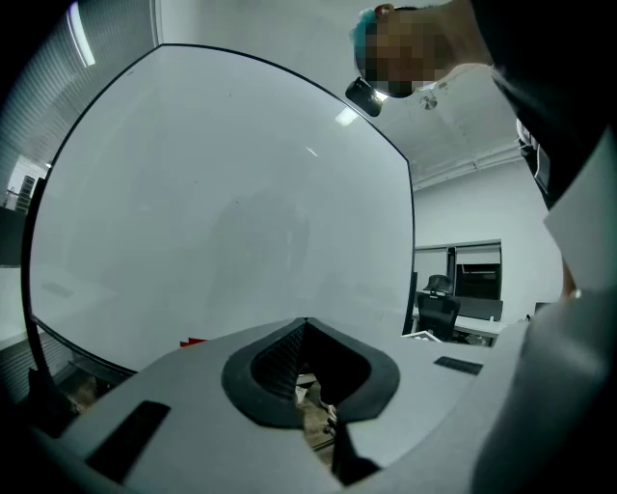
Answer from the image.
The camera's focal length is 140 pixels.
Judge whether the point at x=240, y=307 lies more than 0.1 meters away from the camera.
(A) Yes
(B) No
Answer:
(A)
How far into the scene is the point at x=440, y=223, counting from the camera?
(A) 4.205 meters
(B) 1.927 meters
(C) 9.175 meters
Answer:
(B)
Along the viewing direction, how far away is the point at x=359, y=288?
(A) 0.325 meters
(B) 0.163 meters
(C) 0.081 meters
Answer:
(A)
